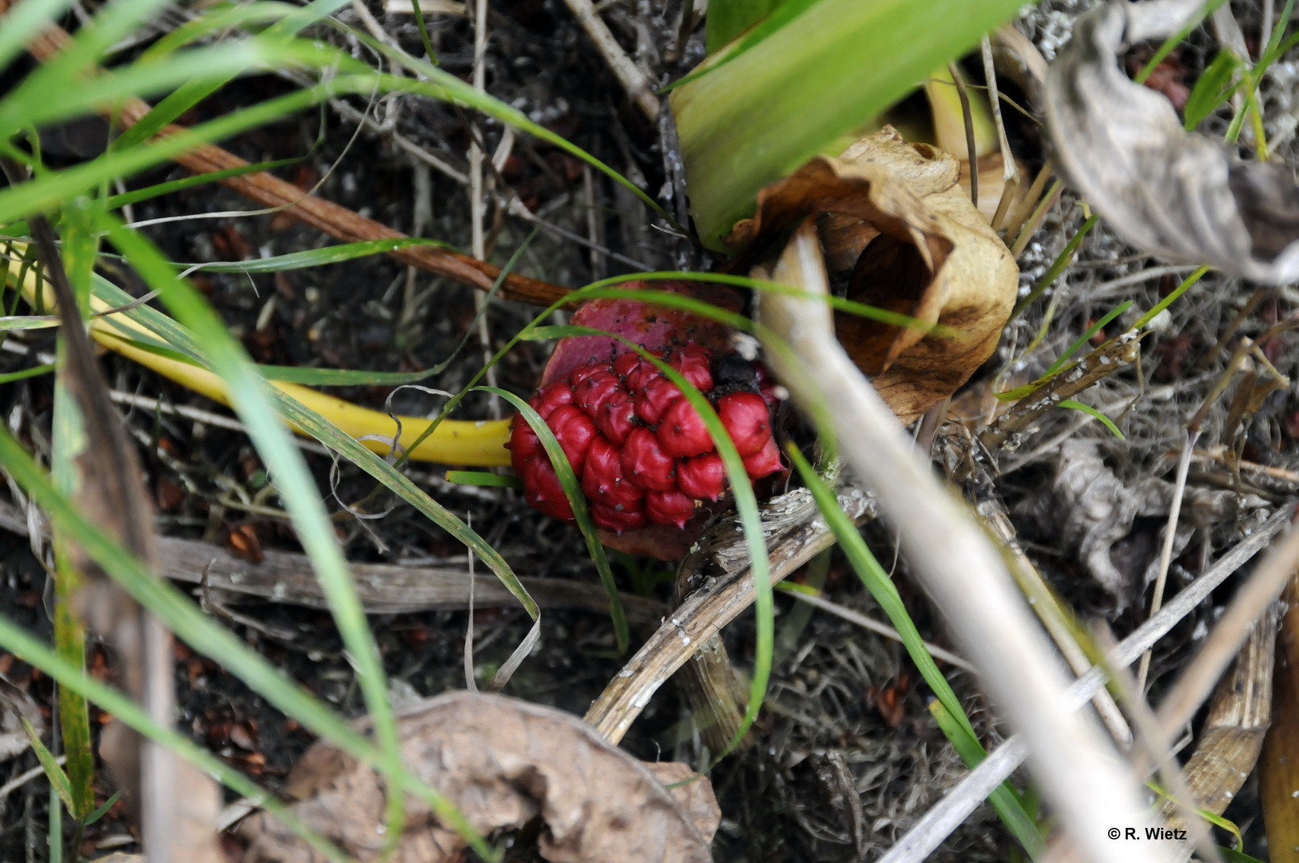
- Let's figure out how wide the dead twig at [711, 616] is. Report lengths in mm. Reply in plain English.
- The dead twig at [711, 616] has a width of 6 millimetres.
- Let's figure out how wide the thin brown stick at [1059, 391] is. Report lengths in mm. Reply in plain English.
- The thin brown stick at [1059, 391] has a width of 3 millimetres.
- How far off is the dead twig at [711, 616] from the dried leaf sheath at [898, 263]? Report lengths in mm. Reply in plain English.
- The estimated distance from the dead twig at [711, 616] to the dried leaf sheath at [898, 263] is 54 millimetres.
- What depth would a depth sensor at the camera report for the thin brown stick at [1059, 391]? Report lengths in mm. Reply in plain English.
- The camera sees the thin brown stick at [1059, 391] at a depth of 162 millimetres.
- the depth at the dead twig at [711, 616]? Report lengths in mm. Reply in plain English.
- In this image, the depth of the dead twig at [711, 616] is roughly 157 millimetres.
